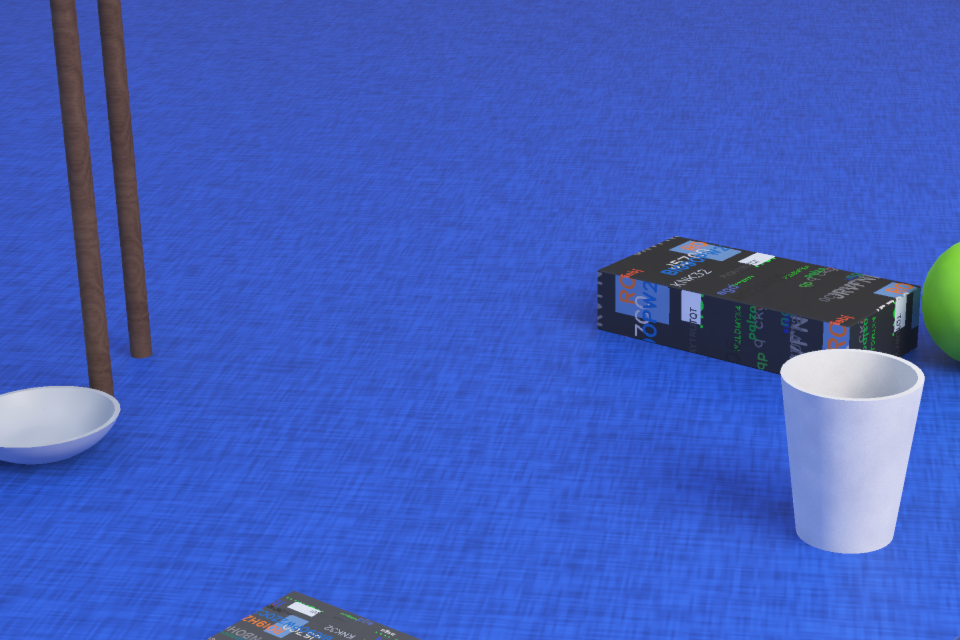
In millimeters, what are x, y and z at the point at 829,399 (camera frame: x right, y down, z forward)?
(161, 37, 845)

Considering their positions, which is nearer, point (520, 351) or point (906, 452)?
point (906, 452)

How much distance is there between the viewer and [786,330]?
1.084 meters

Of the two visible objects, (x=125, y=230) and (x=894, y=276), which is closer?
(x=125, y=230)

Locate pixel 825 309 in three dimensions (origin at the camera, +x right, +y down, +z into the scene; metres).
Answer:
(0.203, -0.006, 1.082)

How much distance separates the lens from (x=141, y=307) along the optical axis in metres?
1.137

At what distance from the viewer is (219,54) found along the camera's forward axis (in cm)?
202.9

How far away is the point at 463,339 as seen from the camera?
1166mm

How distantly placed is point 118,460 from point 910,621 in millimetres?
434

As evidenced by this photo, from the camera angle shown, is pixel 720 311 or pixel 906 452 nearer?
pixel 906 452

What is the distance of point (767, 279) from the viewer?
1.136 metres

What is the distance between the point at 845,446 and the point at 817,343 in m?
0.226

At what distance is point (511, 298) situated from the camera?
1.238 metres

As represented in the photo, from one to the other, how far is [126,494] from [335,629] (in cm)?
21.0

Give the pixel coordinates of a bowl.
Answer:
(53,422)

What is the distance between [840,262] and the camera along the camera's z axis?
1293 mm

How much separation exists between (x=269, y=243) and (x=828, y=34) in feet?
3.004

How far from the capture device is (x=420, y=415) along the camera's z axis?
1050 mm
